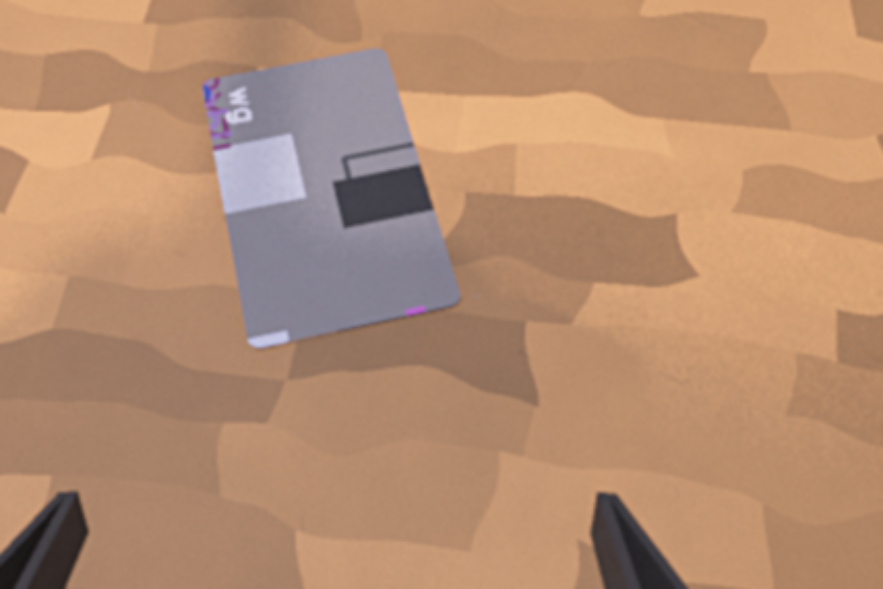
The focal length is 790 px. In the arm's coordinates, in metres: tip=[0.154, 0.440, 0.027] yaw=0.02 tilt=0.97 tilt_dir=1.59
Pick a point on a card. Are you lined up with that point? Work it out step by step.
Card: at (325, 199)
Where the gripper would land if it went straight down: (352, 557)
Gap right in the image ~ -0.009 m
Gap up in the image ~ 0.092 m
Image right, in the arm's axes = (cos(yaw), sin(yaw)) = (cos(0.02), sin(0.02)) = (1.000, 0.020)
Image up, in the arm's axes = (-sin(yaw), cos(yaw)) = (-0.020, 1.000)
Move = gap right * image right + gap up * image up = -0.009 * (1.000, 0.020) + 0.092 * (-0.020, 1.000) = (-0.011, 0.092) m
Goal = tip + move = (0.154, 0.440) + (-0.011, 0.092) = (0.143, 0.532) m
Distance to move = sqrt((-0.011)**2 + 0.092**2) = 0.093 m
Lined up (within 0.02 m)? 0.093 >= 0.02, so no
